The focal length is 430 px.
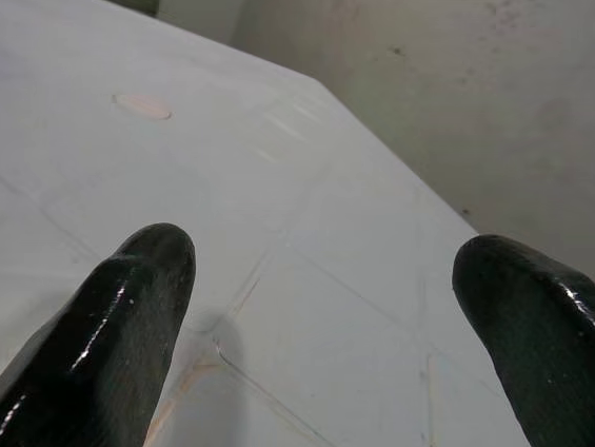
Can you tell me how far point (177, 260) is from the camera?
0.090 m

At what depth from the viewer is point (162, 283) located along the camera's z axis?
8.1cm

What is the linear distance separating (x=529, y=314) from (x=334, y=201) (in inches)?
12.74

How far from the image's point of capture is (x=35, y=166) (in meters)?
0.255

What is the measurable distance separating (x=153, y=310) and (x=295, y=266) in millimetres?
208

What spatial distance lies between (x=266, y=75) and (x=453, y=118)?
1.287ft

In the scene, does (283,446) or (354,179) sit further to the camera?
(354,179)

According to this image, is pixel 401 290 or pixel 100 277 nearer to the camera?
pixel 100 277

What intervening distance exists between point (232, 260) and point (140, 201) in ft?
0.230

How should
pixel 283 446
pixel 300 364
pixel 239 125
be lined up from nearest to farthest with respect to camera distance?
pixel 283 446, pixel 300 364, pixel 239 125

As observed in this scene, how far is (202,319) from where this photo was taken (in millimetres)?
211

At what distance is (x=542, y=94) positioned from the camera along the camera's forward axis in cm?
82.1

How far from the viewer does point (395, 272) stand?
1.082ft

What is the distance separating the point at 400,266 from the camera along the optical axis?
13.49 inches

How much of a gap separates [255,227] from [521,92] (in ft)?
2.450

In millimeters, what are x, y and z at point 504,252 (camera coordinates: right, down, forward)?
(42, 6, 87)

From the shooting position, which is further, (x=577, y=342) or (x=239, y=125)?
(x=239, y=125)

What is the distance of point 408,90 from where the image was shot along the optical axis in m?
0.930

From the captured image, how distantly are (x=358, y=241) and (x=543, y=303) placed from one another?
276 mm

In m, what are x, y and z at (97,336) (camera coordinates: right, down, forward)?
(-0.028, 0.016, 0.061)

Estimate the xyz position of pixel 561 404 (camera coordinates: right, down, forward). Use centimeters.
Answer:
(4.2, 2.9, 6.9)

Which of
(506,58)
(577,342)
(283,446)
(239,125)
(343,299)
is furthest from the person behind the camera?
(506,58)

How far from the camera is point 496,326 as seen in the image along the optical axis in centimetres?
8.7
